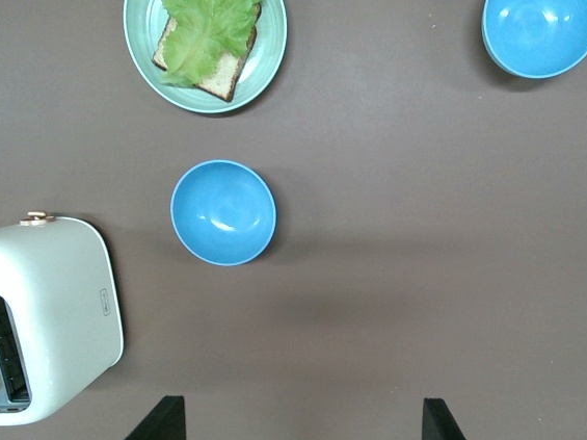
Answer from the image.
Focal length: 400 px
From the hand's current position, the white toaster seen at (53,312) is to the left.
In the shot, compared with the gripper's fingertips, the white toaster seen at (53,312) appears higher.
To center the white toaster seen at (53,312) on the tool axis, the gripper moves 30.7 centimeters left and 3.0 centimeters down.
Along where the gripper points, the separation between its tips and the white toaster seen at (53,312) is 28.8 centimeters.
